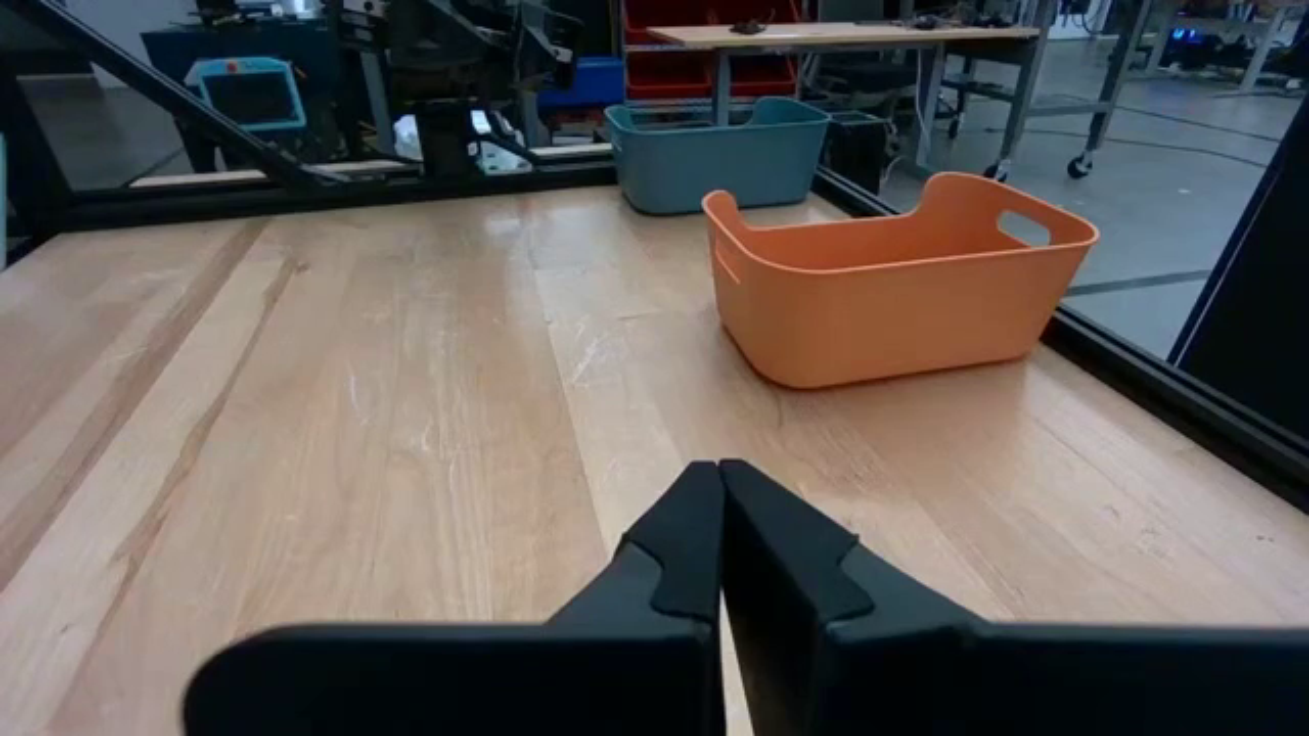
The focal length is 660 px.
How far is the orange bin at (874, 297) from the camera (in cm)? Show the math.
Physical size ~ 19.5 cm
Edges: (717, 293), (1075, 266)
Apparent size = sqrt((1075 - 717)**2 + (293 - 266)**2) = 359 px
Depth = focal length * physical size / apparent size = 660 * 19.5 / 359 = 35.8 cm
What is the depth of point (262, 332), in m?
0.44
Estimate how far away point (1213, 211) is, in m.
3.08
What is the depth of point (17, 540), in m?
0.28
